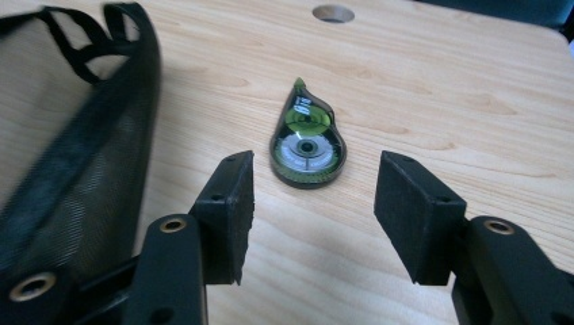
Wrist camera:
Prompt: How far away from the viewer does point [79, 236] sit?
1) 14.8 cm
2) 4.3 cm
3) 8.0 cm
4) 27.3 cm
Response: 3

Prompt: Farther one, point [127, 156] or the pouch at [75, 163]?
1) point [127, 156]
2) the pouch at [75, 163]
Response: 1

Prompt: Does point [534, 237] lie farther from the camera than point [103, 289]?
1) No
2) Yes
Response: 2

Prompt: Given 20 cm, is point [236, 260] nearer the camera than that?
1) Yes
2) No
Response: 1

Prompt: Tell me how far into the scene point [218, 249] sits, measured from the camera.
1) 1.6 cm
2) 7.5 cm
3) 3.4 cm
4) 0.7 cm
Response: 2

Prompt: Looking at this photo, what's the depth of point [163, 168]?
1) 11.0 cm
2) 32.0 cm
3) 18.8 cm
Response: 3

